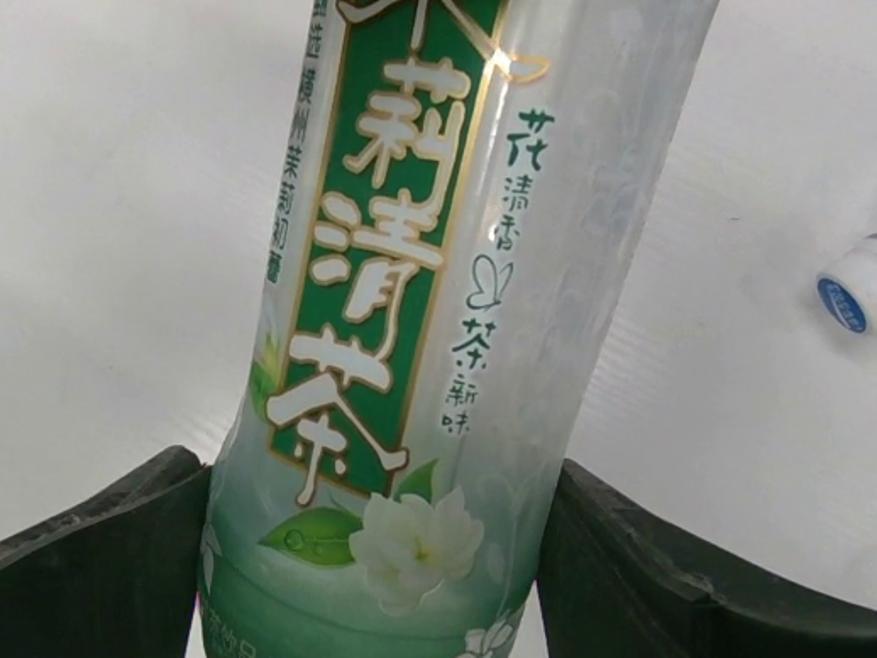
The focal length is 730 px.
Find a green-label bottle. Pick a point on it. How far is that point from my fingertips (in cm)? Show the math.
Where the fingertips would meet: pixel (368, 465), depth ≈ 14.9 cm
Green-label bottle: pixel (432, 362), depth ≈ 9.8 cm
Forward = object depth − fingertip depth = 9.8 − 14.9 = -5.1 cm
Right of the fingertips ≈ 0.9 cm
Down from the fingertips ≈ -2.0 cm
Straight-line distance = √(forward² + right² + down²) = √((-5.1)² + 0.9² + (-2.0)²) = 5.6 cm
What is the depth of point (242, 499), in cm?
11.2
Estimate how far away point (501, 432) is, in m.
0.10
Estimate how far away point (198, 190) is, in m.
0.35
